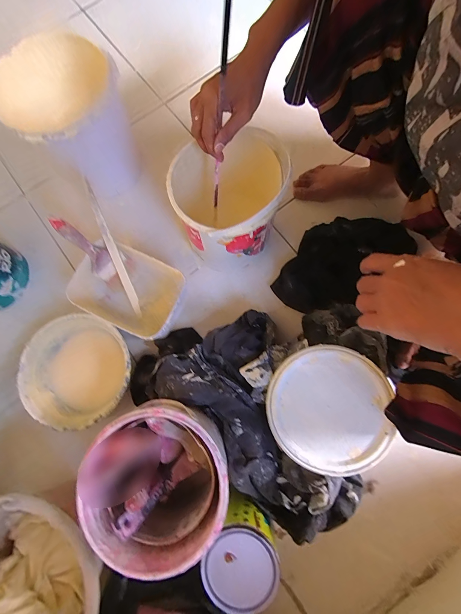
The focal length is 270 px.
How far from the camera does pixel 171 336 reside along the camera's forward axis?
0.55 metres

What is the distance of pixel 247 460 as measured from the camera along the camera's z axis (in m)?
0.38

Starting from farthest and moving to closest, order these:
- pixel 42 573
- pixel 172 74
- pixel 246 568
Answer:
pixel 172 74 → pixel 42 573 → pixel 246 568

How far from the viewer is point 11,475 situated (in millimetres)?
536

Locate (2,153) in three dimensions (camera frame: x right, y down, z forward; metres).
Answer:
(-0.511, -0.344, 0.607)

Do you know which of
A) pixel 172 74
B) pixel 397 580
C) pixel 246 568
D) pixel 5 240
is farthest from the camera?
pixel 172 74

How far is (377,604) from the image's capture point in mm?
442

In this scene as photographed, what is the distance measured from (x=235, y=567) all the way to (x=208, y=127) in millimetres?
583

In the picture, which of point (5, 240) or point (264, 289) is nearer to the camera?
point (264, 289)

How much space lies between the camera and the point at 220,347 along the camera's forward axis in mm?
439

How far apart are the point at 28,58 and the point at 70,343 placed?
1.630ft

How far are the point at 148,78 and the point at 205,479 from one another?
42.23 inches

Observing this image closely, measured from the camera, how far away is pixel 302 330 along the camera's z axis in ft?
1.74

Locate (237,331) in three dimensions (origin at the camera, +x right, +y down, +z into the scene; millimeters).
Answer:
(11, 41, 445)

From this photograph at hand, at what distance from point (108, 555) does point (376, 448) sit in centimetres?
36.1

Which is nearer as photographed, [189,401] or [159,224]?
[189,401]

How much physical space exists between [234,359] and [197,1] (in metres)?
1.09

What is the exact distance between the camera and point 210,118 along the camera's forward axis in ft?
1.16

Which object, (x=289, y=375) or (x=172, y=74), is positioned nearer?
(x=289, y=375)

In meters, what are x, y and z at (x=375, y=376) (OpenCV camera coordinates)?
(0.207, 0.099, 0.387)

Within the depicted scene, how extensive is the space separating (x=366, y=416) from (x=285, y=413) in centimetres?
11.5

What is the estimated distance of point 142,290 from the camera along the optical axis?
1.852 feet

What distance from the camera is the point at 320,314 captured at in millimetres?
517
